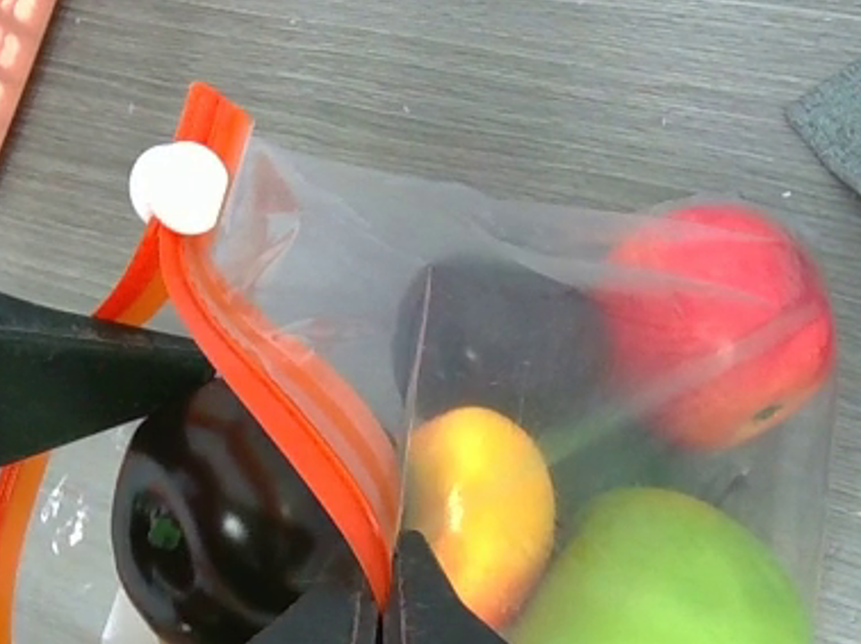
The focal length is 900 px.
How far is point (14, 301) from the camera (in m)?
0.164
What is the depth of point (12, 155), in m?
0.441
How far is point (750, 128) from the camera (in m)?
0.333
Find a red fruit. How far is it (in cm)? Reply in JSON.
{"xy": [718, 324], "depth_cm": 32.7}
